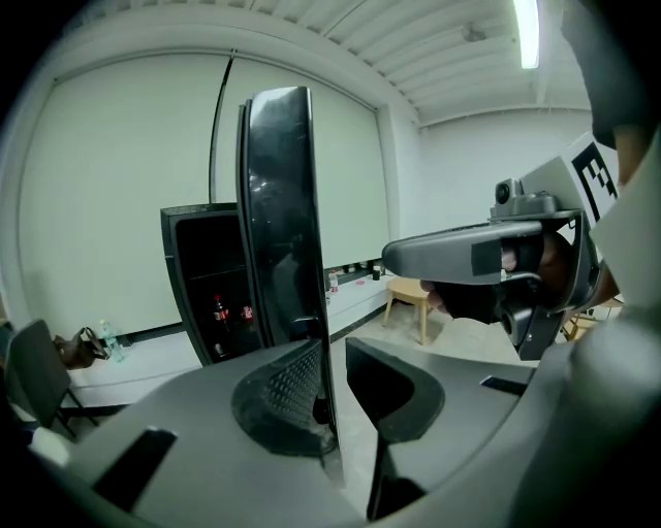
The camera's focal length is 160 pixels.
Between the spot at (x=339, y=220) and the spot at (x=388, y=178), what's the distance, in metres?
0.897
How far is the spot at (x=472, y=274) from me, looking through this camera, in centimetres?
7.5
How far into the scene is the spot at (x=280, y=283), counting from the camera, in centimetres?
9.6
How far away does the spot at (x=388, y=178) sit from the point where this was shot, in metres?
1.636
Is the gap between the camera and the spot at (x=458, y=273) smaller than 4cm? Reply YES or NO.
NO
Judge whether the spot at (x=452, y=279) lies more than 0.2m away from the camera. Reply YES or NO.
NO
